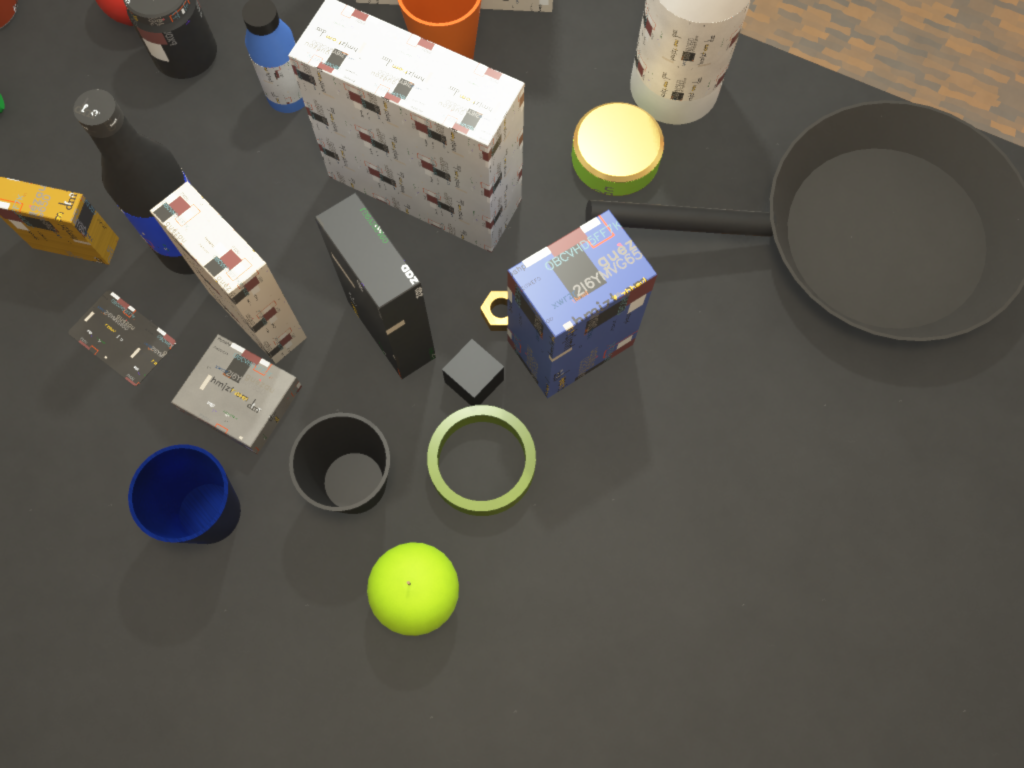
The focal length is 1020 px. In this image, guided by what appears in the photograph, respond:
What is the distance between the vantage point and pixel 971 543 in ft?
2.866

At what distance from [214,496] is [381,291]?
0.262 meters

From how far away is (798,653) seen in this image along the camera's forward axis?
33.28 inches

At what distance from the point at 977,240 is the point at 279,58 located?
26.26 inches

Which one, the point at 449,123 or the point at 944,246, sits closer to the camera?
the point at 449,123

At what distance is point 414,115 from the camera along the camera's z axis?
784 millimetres

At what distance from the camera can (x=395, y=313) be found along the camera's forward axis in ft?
2.555

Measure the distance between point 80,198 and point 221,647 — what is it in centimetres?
40.0

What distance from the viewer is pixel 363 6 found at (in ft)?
3.400

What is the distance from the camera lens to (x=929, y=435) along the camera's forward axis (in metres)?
0.902

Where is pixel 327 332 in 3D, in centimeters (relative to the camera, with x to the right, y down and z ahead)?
(-16.9, -4.7, 93.0)

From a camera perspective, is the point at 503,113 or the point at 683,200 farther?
the point at 683,200

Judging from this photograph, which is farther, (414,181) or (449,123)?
(414,181)

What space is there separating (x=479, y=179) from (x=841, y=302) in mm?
358

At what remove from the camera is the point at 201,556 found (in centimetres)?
86.8

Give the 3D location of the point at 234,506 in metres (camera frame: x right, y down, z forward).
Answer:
(-0.229, 0.101, 0.839)

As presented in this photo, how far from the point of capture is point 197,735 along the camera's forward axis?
82.4 centimetres
